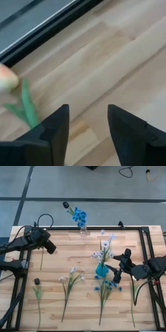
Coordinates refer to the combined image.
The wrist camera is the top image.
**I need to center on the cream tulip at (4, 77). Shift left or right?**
Left

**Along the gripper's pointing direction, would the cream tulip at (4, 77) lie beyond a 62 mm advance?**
Yes

